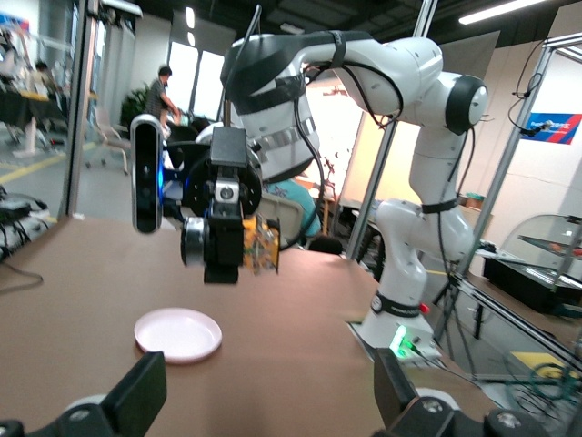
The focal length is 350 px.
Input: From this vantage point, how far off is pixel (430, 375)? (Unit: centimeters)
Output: Roughly 91.5 centimeters from the viewpoint.
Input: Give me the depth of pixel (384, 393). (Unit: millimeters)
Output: Depth: 131 millimeters.
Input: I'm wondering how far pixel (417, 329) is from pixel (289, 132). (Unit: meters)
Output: Around 0.682 meters.
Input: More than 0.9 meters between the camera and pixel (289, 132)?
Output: No.
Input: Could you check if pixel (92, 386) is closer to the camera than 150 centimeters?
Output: Yes.
